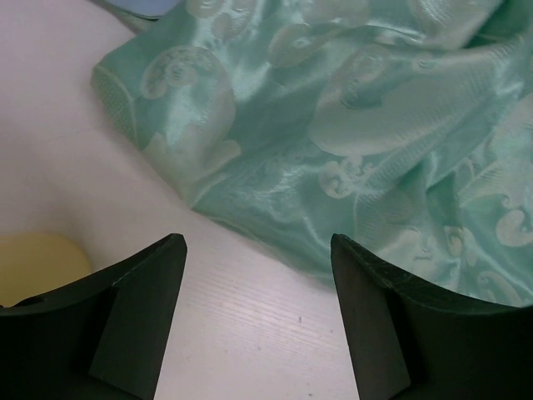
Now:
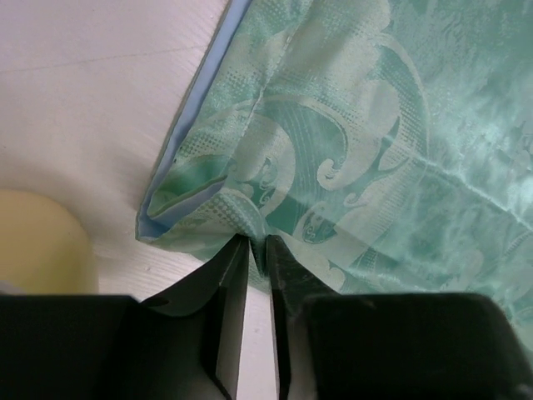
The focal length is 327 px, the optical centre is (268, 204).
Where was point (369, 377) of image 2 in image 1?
on the gripper
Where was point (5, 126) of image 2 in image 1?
[18, 188]
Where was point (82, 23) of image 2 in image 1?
[62, 115]
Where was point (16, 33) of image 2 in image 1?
[22, 128]
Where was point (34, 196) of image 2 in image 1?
[37, 235]
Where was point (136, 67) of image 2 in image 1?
[101, 139]
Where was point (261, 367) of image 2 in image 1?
[235, 388]
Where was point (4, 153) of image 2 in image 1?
[18, 207]
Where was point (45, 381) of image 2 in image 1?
on the gripper
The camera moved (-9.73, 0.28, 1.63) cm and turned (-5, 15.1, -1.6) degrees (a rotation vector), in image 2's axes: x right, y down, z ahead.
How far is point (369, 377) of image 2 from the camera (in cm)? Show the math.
In image 1: it moves with the camera, so can't triangulate
Estimated depth: about 2.9 cm
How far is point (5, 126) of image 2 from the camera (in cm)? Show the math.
In image 1: (18, 188)
Lens distortion: small
Without the rotation = (18, 188) rotated by (5, -15.1, 1.6) degrees = (-161, 139)
Disparity in x = -161 - 5 = -166 px
Pixels from centre = -161 - 268 = -429 px
Depth = (focal length * move right - pixels from centre * move ahead) / disparity = (327 * (-9.73) - (-429) * 1.63) / (-166) = (-3181.71 - (-699.27)) / (-166) = -2482.44 / (-166) = 15.0 cm
